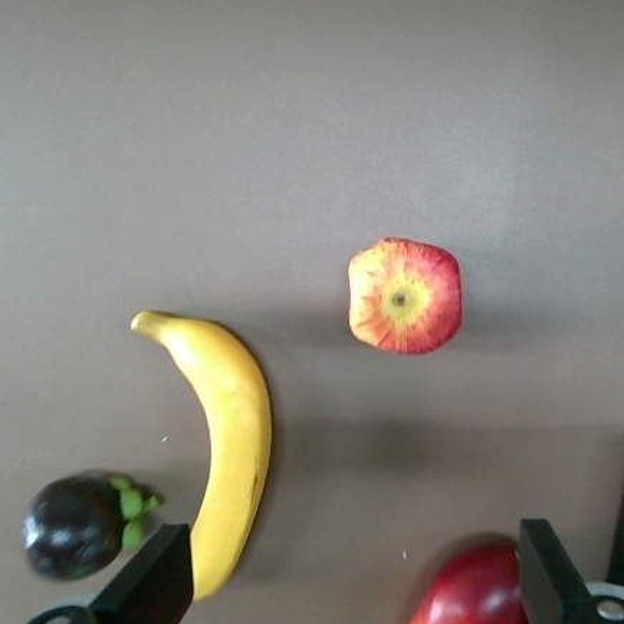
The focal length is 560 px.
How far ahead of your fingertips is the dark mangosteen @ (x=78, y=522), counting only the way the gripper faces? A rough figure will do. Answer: 159 millimeters
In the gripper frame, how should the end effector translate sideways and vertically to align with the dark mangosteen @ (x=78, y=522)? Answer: 178 millimeters to the left and 70 millimeters down
